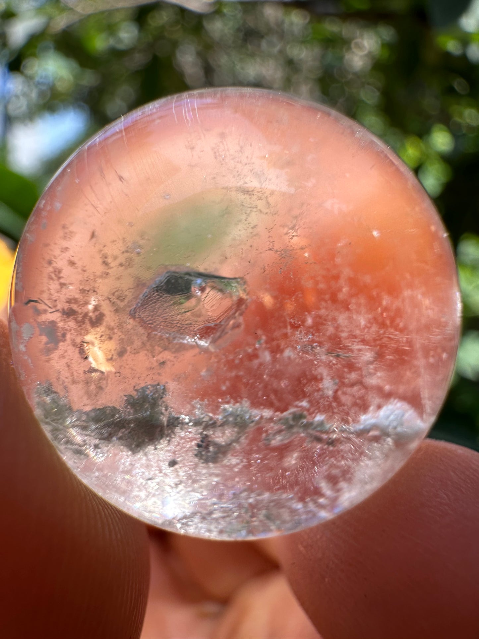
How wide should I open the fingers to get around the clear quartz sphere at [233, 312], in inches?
around 1.0 inches
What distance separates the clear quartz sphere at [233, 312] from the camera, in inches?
around 2.0 inches
